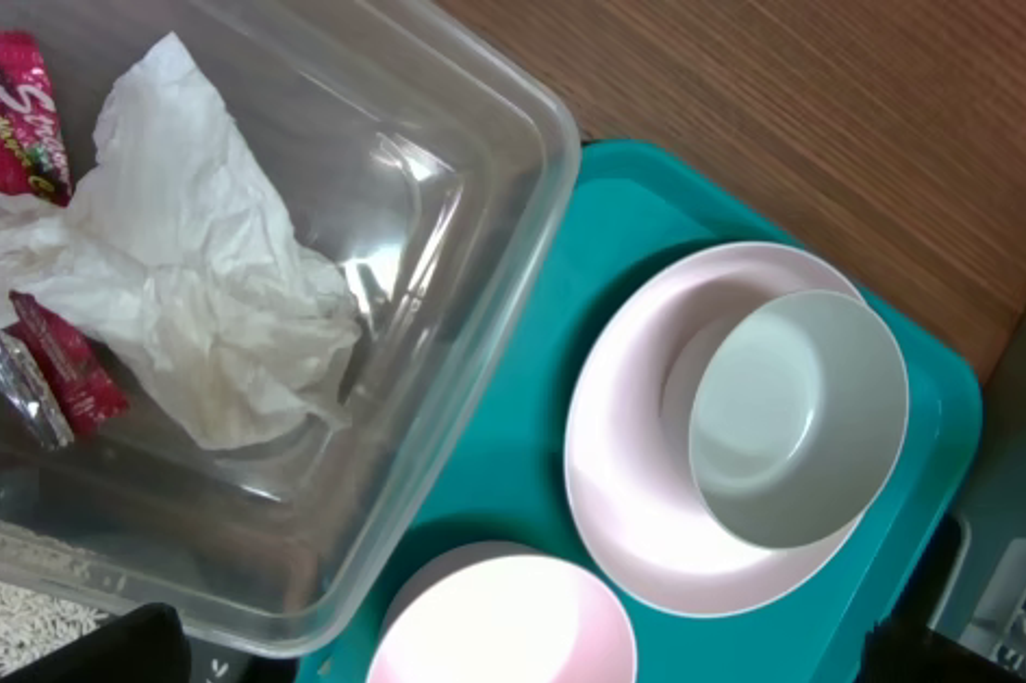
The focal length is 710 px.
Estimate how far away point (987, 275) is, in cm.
40.7
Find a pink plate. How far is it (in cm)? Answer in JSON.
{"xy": [664, 551], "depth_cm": 35.9}
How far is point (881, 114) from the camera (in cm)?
36.3
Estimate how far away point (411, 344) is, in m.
0.304
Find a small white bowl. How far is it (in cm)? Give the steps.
Position in the image: (798, 414)
Opposite edges: (798, 292), (798, 547)
Size in pixels = 547 - 292 = 255 px
Physical size ≈ 12.2 cm
Depth = focal length · physical size / size in pixels = 710 · 12.2 / 255 = 34.0 cm
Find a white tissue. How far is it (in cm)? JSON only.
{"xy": [170, 264], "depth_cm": 24.1}
